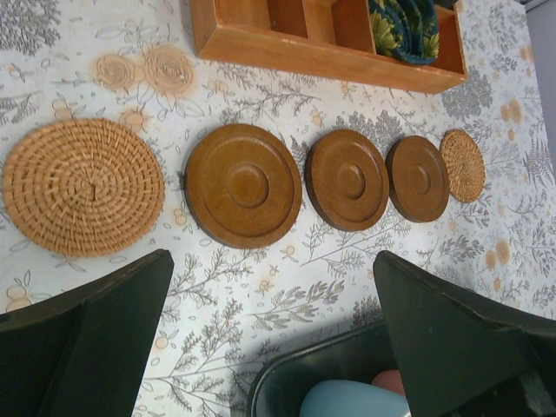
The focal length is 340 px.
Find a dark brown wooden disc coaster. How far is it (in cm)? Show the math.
Location: (420, 186)
Endpoints: (412, 136), (423, 221)
Size in the image = sqrt((423 - 412)^2 + (221 - 136)^2) = 86 px
True size: about 10.6 cm
Distance from the camera = focal length * true size / size in the image = 340 * 10.6 / 86 = 41.9 cm
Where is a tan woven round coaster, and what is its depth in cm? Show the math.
Location: (83, 182)
Endpoints: (79, 120), (87, 255)
Size in the image = sqrt((87 - 79)^2 + (255 - 120)^2) = 135 px
True size: about 9.4 cm
Distance from the camera = focal length * true size / size in the image = 340 * 9.4 / 135 = 23.7 cm
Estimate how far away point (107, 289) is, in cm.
9.5
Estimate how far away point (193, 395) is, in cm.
25.7
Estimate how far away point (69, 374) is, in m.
0.076
